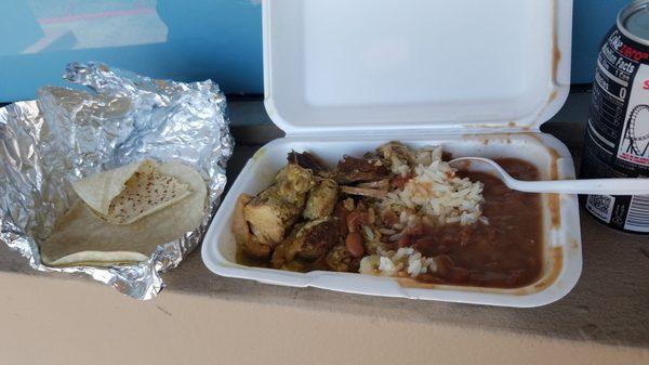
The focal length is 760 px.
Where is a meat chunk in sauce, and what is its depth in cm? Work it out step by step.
Pixel: (278, 205)
Edge pixels: (255, 238), (304, 169)
Size in pixels = sqrt((304 - 255)^2 + (238 - 169)^2) = 85 px
Actual size ≈ 5.2 cm
Depth = focal length * actual size / size in pixels = 760 * 5.2 / 85 = 46.5 cm
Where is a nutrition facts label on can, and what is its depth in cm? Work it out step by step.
Pixel: (610, 95)
Edge pixels: (603, 158), (617, 31)
Size in pixels = sqrt((617 - 603)^2 + (158 - 31)^2) = 128 px
Actual size ≈ 6.8 cm
Depth = focal length * actual size / size in pixels = 760 * 6.8 / 128 = 40.4 cm
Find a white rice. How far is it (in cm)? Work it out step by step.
Pixel: (426, 209)
Edge pixels: (382, 275), (452, 168)
Size in pixels = sqrt((452 - 382)^2 + (275 - 168)^2) = 128 px
Actual size ≈ 7.9 cm
Depth = focal length * actual size / size in pixels = 760 * 7.9 / 128 = 46.9 cm
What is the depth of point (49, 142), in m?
0.560
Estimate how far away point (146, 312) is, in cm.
49.1
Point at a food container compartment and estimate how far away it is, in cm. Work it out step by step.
Pixel: (387, 286)
Edge pixels: (215, 218), (575, 221)
Size in pixels = sqrt((575 - 215)^2 + (221 - 218)^2) = 360 px
Actual size ≈ 21.3 cm
Depth = focal length * actual size / size in pixels = 760 * 21.3 / 360 = 45.0 cm
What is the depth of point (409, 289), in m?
0.413
